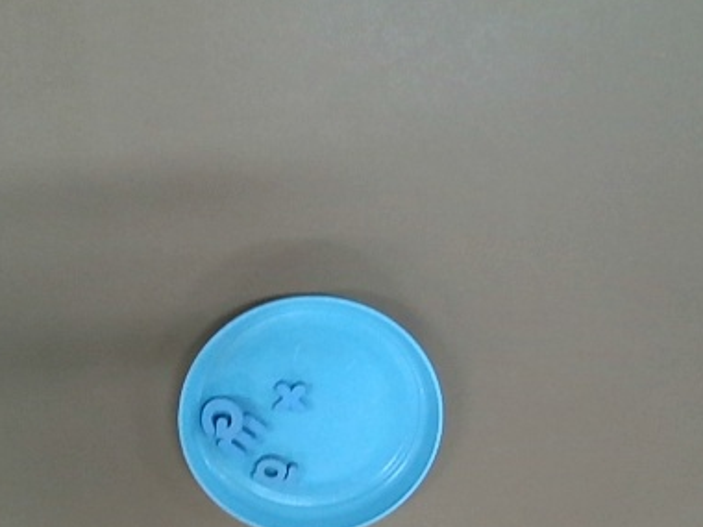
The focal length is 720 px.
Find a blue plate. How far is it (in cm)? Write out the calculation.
Pixel: (311, 398)
Opposite edges: (178, 416), (441, 416)
Span in the image = 441 - 178 = 263 px
Physical span ≈ 19.4 cm
Depth = focal length · physical span / span in the image = 720 · 19.4 / 263 = 53.1 cm
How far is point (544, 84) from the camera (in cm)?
48.9
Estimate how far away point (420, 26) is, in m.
0.47
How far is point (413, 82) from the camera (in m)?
0.48
